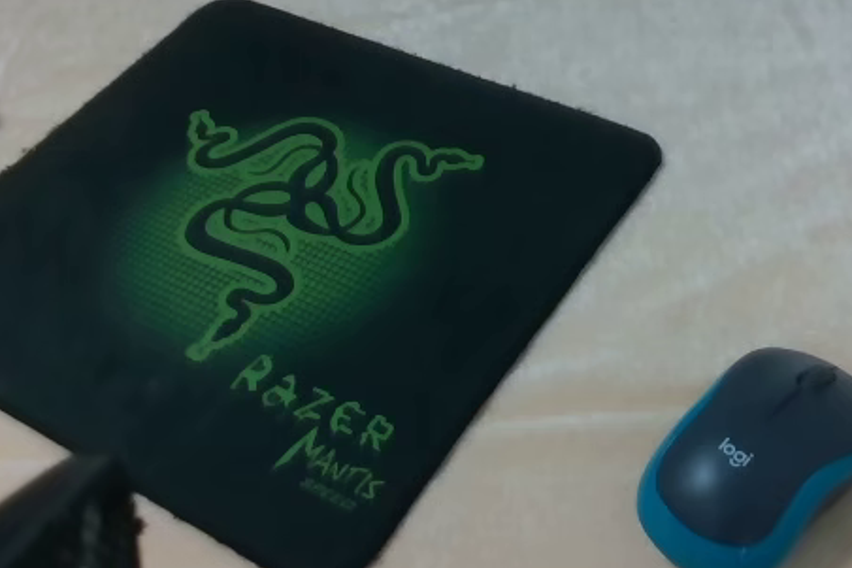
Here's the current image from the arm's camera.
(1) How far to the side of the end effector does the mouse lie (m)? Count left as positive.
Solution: -0.080
